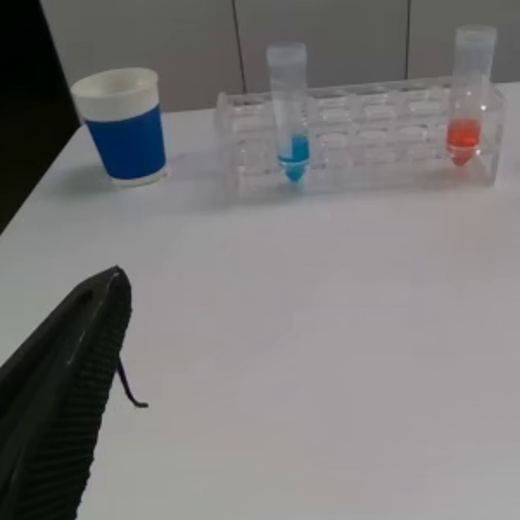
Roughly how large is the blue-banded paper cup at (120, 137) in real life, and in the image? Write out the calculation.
Real span ≈ 10.7 cm
Edges: (112, 70), (126, 183)
Span in the image = √((126 − 112)² + (183 − 70)²) = 114 px
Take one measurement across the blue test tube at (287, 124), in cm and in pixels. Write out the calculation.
Real span ≈ 10.6 cm
Edges: (286, 43), (289, 178)
Span in the image = √((289 − 286)² + (178 − 43)²) = 135 px
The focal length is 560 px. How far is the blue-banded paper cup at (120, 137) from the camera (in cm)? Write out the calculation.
Distance = focal length × real span ÷ span in the image = 560 × 10.7 ÷ 114 = 52.6 cm
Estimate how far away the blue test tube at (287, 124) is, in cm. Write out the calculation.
Distance = focal length × real span ÷ span in the image = 560 × 10.6 ÷ 135 = 44.0 cm
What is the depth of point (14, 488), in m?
0.070
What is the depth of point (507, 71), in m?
1.197
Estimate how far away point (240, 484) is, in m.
0.284
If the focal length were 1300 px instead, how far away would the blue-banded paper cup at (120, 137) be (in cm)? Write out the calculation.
Distance = focal length × real span ÷ span in the image = 1300 × 10.7 ÷ 114 = 122.0 cm
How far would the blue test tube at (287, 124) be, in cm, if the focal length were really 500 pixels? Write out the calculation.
Distance = focal length × real span ÷ span in the image = 500 × 10.6 ÷ 135 = 39.3 cm
